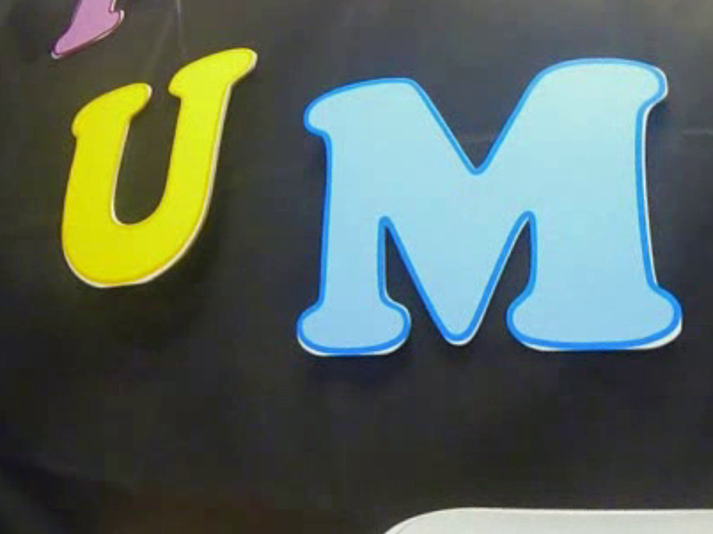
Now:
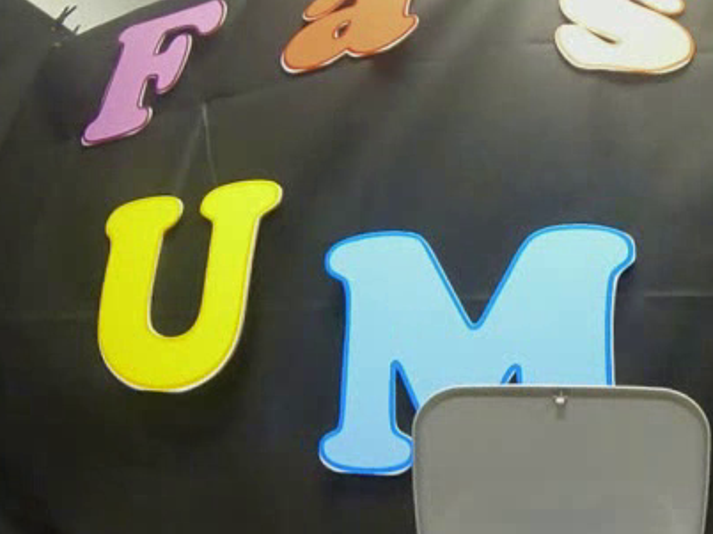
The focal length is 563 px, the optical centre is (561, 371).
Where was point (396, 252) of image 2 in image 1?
[384, 99]
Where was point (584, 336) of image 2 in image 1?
[610, 176]
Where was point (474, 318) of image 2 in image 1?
[477, 162]
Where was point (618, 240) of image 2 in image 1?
[646, 73]
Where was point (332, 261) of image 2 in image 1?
[311, 117]
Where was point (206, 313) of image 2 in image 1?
[171, 191]
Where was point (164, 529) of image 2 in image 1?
[135, 448]
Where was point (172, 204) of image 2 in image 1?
[140, 90]
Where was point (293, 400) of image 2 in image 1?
[268, 278]
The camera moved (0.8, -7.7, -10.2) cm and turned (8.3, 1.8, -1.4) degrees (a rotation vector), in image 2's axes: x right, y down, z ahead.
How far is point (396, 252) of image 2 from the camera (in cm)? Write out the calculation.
Same point in image 1: (384, 99)
Lens distortion: too large to triangulate
Estimated depth ≈ 58.8 cm
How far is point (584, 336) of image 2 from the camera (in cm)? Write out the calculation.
Same point in image 1: (610, 176)
Lens distortion: too large to triangulate
Estimated depth ≈ 57.4 cm
